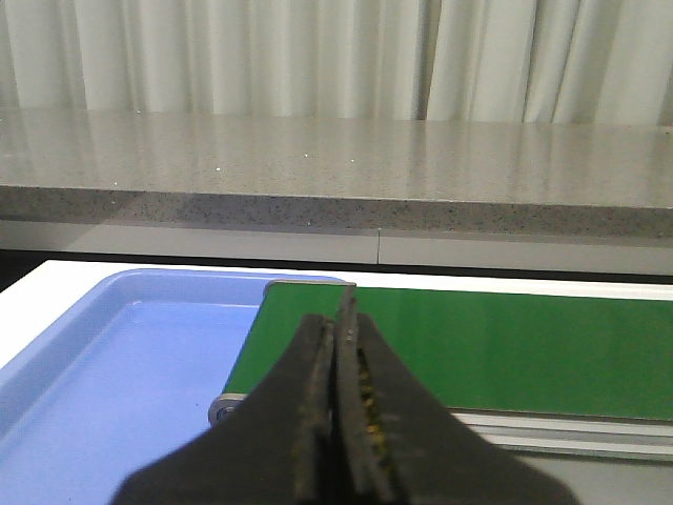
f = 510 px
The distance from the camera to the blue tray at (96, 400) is 40cm.
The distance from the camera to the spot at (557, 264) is 62cm.
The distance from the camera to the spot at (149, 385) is 42cm.
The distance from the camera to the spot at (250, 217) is 62cm.
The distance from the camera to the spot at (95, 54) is 117cm.
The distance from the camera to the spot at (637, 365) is 35cm.
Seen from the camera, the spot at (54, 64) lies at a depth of 119cm.
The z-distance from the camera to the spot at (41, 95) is 120cm.
